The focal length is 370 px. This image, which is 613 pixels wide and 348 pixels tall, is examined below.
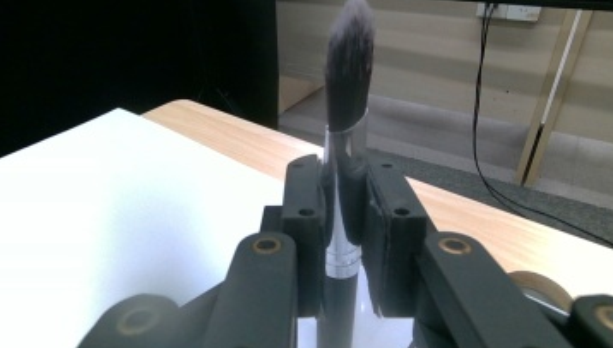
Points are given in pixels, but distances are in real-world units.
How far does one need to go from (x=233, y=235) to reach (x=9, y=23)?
38.93 inches

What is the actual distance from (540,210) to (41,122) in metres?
1.603

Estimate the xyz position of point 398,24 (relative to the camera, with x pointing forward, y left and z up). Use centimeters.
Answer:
(130.5, -32.5, 53.1)

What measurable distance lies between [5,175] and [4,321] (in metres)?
0.219

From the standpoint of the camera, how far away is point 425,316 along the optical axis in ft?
0.237

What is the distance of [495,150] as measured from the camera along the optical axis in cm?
145.6

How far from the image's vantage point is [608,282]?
0.893 feet

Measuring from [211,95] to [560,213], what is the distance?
1.377m

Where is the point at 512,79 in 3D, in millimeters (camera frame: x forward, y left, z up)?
(1182, -664, 304)

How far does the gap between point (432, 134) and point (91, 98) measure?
4.246 ft

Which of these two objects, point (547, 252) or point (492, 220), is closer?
point (547, 252)

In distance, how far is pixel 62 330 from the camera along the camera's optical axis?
0.816 feet

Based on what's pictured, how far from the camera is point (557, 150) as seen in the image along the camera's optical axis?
1347 millimetres

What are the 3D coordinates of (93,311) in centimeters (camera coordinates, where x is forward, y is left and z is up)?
(26.0, 14.8, -9.5)

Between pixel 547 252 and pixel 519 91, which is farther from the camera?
pixel 519 91

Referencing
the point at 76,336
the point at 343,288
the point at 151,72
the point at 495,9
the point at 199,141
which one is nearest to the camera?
the point at 343,288

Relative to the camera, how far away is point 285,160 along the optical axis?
0.435m

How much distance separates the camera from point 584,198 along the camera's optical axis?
131.1 cm

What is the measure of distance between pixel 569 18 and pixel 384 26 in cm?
56.2

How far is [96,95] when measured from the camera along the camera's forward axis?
3.752 ft

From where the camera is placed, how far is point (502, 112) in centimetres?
125.7

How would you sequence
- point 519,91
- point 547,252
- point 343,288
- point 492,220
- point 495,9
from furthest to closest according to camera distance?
point 519,91 > point 495,9 > point 492,220 > point 547,252 > point 343,288

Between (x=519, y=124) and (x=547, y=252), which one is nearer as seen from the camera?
(x=547, y=252)
